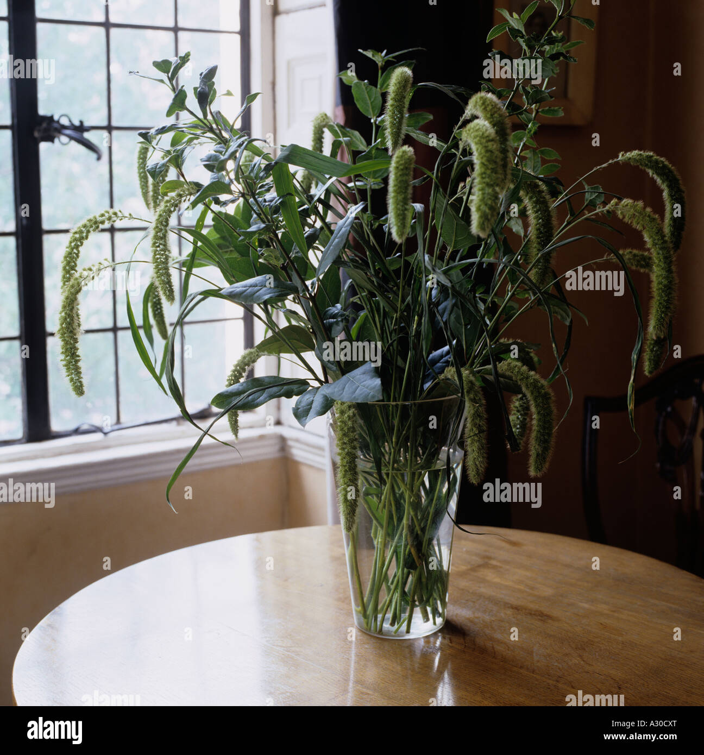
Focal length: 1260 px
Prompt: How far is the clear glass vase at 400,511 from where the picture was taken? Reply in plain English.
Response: The clear glass vase at 400,511 has a depth from the camera of 1.36 meters.

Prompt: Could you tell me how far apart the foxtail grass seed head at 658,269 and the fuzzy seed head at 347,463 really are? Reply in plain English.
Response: The foxtail grass seed head at 658,269 and the fuzzy seed head at 347,463 sit about 0.37 meters from each other.

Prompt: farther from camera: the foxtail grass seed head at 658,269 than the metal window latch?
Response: no

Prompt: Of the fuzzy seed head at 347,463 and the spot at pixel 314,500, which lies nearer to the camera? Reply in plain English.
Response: In this photo, of the fuzzy seed head at 347,463 and the spot at pixel 314,500, the one closer to the camera is the fuzzy seed head at 347,463.

